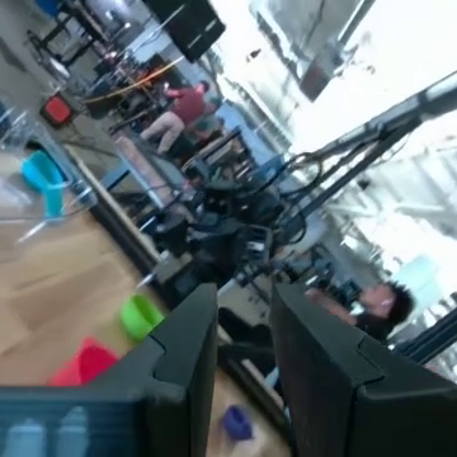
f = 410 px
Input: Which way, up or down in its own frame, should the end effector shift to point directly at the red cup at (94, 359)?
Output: Go down.
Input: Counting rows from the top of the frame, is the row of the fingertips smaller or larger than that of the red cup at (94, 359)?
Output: The row number is smaller for the fingertips.
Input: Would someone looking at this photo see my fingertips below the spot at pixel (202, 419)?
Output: No.
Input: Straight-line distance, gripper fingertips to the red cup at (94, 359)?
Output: The red cup at (94, 359) is 30.4 cm away.
